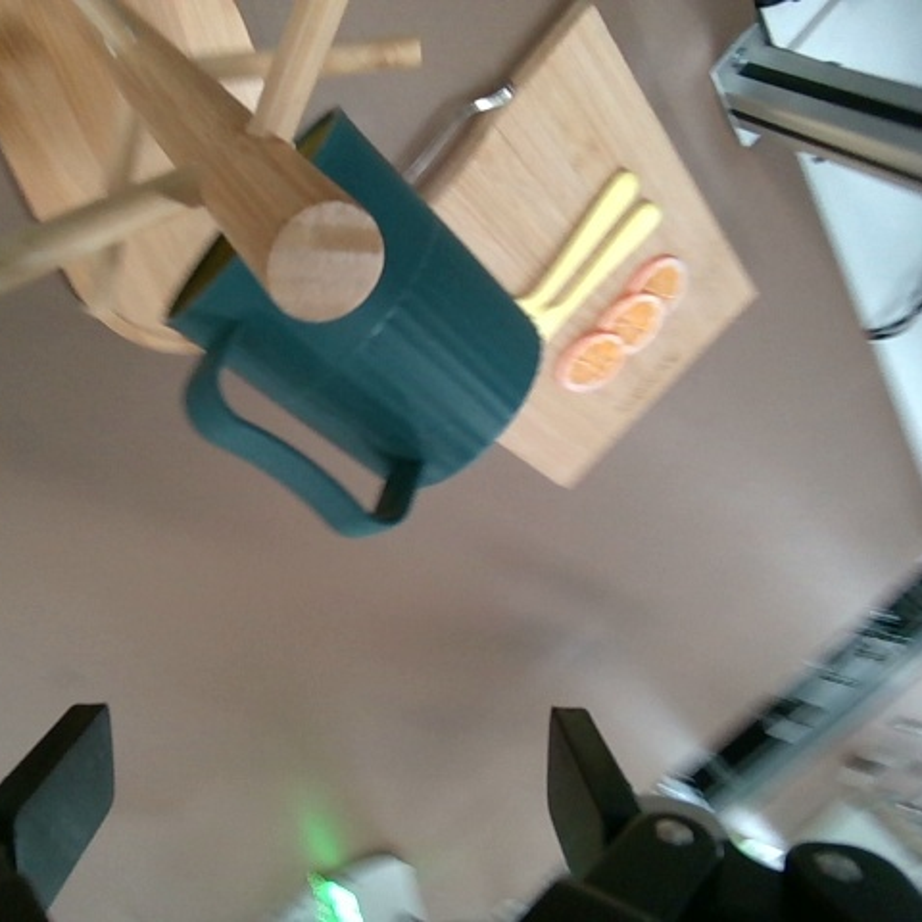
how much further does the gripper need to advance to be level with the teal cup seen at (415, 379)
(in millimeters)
about 55 millimeters

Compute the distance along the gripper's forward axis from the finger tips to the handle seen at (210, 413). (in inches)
about 1.6 inches

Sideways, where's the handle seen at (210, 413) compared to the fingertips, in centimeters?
3.4 centimeters to the left

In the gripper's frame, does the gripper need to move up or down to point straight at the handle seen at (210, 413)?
up

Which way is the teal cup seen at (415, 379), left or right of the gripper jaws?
right

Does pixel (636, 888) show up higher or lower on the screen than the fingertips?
lower

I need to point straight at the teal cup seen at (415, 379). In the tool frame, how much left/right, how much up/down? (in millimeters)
21 millimeters to the right and 83 millimeters up

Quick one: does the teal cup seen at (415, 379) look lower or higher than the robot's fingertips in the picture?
higher

